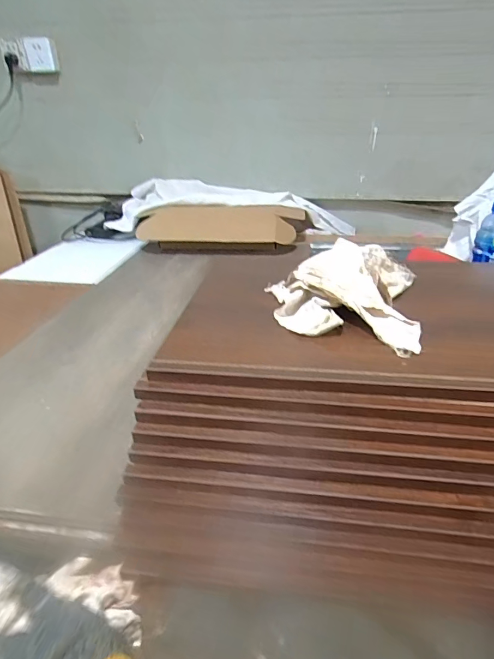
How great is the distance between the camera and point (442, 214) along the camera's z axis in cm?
131.2

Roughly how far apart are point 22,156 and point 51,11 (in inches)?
19.39

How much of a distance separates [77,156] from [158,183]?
527 millimetres

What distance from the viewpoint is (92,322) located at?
0.84 m

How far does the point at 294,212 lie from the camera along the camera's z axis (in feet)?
4.30

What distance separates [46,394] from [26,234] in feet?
3.90

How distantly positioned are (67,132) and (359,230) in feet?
3.91

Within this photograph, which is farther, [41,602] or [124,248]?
[124,248]

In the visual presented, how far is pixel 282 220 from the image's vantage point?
1171 mm

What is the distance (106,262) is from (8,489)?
1022 mm

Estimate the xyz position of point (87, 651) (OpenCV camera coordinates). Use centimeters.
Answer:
(-12.2, 24.7, 29.9)

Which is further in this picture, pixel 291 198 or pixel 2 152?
pixel 2 152

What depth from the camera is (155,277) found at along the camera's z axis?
42.74 inches

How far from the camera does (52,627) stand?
0.32 meters

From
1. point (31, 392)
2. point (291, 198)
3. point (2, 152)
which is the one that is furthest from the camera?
point (2, 152)

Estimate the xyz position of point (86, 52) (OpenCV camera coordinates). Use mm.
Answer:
(-556, -967, 1416)

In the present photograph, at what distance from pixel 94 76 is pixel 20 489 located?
4.971ft

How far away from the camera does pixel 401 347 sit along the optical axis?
1.407 feet

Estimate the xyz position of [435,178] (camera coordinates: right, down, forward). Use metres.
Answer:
(0.606, -0.484, 1.253)

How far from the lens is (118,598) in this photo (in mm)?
381

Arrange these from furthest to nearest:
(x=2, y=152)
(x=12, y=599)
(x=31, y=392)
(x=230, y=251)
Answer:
(x=2, y=152), (x=230, y=251), (x=31, y=392), (x=12, y=599)

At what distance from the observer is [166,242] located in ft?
3.92

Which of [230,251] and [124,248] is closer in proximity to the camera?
[230,251]
